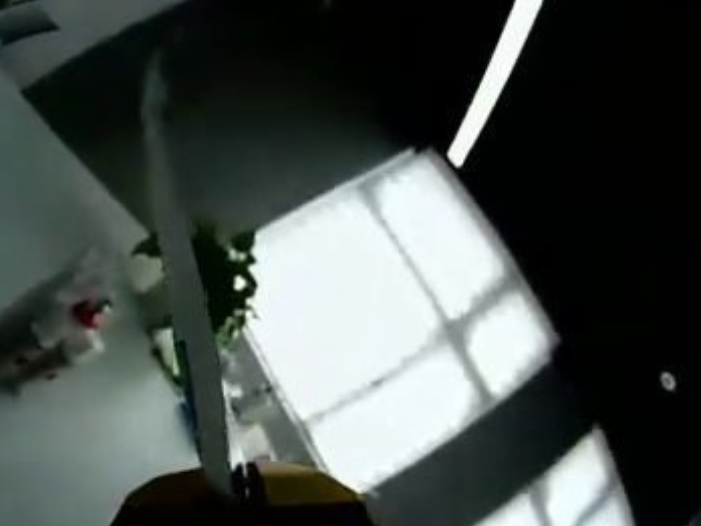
> If you measured straight from the spot at x=434, y=319 to the spot at x=528, y=379 with a ruler, what would you get? A rough figure will do.
I'd say 3 ft.
> If you measured straight from the spot at x=274, y=63 to the spot at x=307, y=303 with a ruler, what would you get? A rough figure will do.
I'd say 6 ft.
> If you measured straight from the spot at x=5, y=170 to the spot at x=341, y=357 with a ruler, what would you get? A rough figure will do.
I'd say 7 ft.
> Let me know the depth of the spot at x=403, y=387. A rough figure will do.
Roughly 8 ft.
> If you measured from the camera, would the spot at x=5, y=170 or the spot at x=434, y=319 be closer?
The spot at x=5, y=170 is closest.
